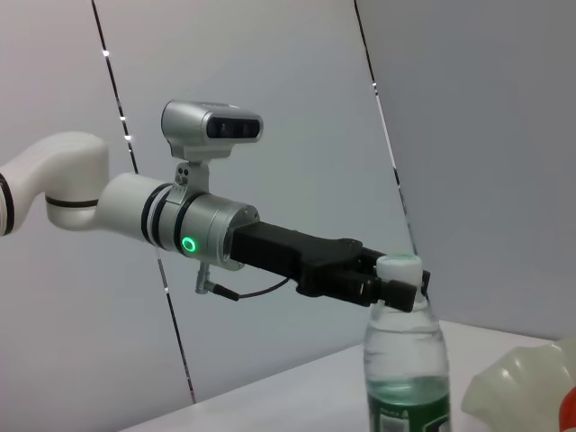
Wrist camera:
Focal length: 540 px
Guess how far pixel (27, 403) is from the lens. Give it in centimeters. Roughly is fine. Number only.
74
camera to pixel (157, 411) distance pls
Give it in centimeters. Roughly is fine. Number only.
79
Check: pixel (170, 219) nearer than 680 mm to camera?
Yes
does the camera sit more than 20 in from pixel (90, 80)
Yes
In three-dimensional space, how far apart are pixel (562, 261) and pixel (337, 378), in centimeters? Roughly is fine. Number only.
32
